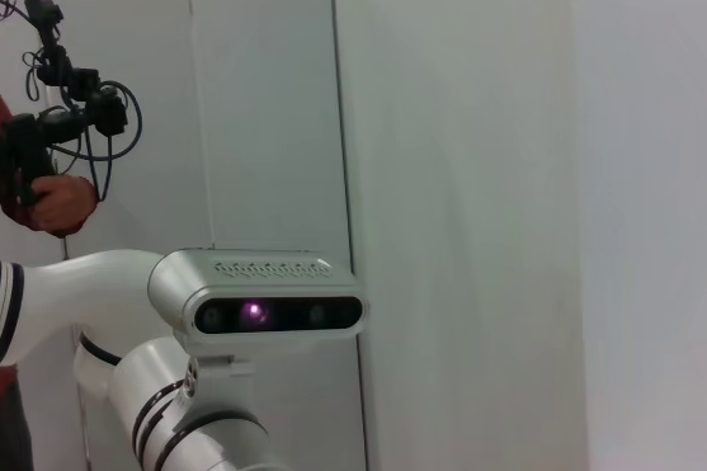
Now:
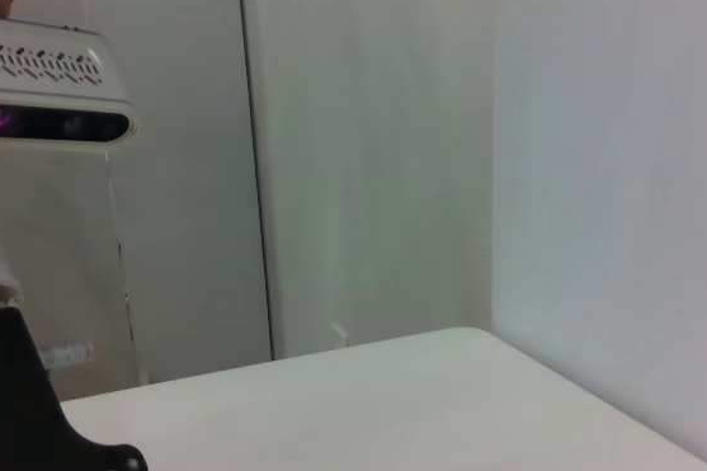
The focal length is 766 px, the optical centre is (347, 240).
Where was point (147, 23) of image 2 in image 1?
[259, 187]
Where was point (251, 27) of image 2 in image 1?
[352, 188]
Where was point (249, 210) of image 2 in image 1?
[347, 357]
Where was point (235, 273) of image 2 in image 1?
[333, 420]
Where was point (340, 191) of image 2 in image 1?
[437, 343]
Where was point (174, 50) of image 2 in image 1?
[282, 210]
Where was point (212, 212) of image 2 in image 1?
[312, 360]
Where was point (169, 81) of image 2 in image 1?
[276, 238]
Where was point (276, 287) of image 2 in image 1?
[373, 436]
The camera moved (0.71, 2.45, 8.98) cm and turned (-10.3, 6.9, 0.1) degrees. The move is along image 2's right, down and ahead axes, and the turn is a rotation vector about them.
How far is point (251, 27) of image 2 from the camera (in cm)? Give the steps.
Match in image 1: (352, 188)
Lens distortion: small
With the camera's turn undone = (352, 188) rotated by (10.3, -6.9, -0.1) degrees = (258, 45)
Parallax in y = 45 - 27 = 18 px
Pixels from centre = 45 - 240 = -195 px
Depth = (focal length * move down - pixels from centre * move ahead) / parallax = (766 * 2.45 - (-195) * 8.98) / 18 = (1876.7 - (-1751.1)) / 18 = 3627.8 / 18 = 201.5 cm
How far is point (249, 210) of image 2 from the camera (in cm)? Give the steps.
Match in image 1: (347, 357)
Lens distortion: small
With the camera's turn undone = (347, 357) rotated by (10.3, -6.9, -0.1) degrees = (255, 219)
Parallax in y = 219 - 210 = 9 px, too small to triangulate
Depth ≈ 223.9 cm
